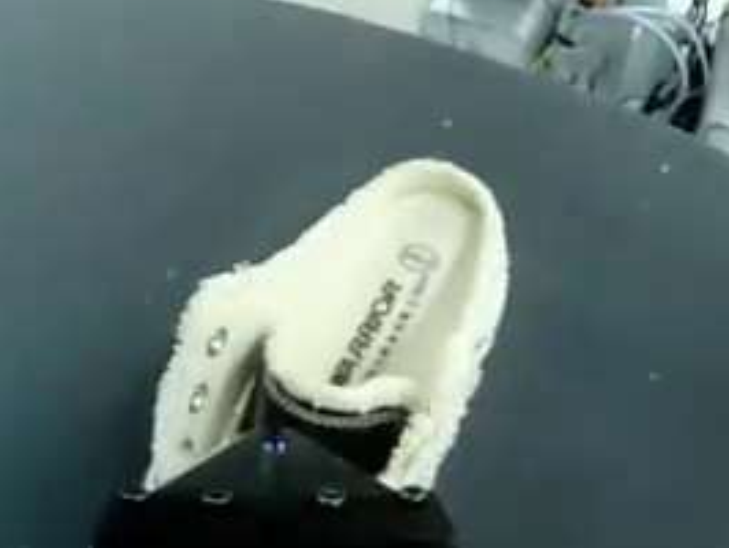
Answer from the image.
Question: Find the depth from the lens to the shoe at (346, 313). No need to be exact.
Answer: 23 centimetres

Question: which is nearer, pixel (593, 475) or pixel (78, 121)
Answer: pixel (593, 475)

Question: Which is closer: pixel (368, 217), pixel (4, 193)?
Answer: pixel (368, 217)

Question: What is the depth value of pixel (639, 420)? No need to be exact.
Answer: 23 centimetres

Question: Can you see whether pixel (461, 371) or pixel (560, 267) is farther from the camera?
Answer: pixel (560, 267)

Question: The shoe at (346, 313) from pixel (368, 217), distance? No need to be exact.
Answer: 4 centimetres

